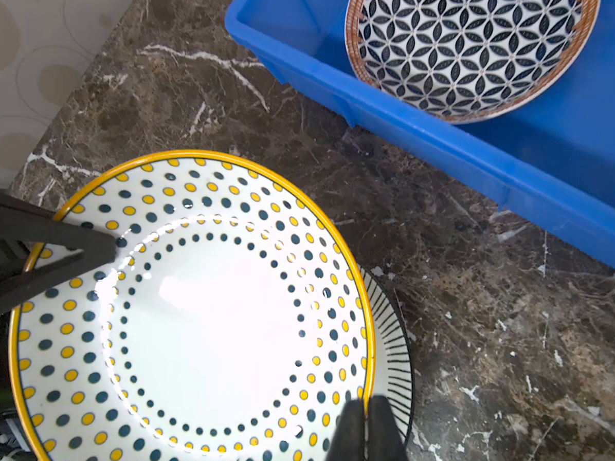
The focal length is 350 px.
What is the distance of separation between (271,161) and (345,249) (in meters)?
0.205

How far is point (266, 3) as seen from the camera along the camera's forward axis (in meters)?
0.300

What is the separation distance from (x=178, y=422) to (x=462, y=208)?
24.8cm

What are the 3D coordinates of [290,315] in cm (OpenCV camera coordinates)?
(-0.9, 4.9, 22.3)

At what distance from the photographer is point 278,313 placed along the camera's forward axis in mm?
225

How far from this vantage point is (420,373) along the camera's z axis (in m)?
0.263

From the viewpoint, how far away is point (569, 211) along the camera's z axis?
15.8 cm

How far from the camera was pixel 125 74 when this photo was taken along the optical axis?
19.57 inches

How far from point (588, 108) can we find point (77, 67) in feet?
2.200

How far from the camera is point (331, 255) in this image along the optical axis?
20.0cm

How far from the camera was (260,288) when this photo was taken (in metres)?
0.227

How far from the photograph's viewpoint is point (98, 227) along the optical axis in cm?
23.0

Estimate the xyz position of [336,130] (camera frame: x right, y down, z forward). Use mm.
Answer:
(31, -93, 340)

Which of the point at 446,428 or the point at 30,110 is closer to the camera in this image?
the point at 446,428

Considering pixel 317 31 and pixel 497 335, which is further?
pixel 317 31

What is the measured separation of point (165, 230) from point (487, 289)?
0.764 ft

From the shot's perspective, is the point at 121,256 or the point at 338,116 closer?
the point at 121,256

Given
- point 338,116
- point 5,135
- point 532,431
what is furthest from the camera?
point 5,135

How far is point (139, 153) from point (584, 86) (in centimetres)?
46.8

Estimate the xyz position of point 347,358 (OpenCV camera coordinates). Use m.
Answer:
(0.025, 0.070, 0.203)

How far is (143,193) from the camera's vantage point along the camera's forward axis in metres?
0.223

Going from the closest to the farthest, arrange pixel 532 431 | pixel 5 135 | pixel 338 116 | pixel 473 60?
pixel 532 431
pixel 473 60
pixel 338 116
pixel 5 135

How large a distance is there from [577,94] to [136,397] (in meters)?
0.379
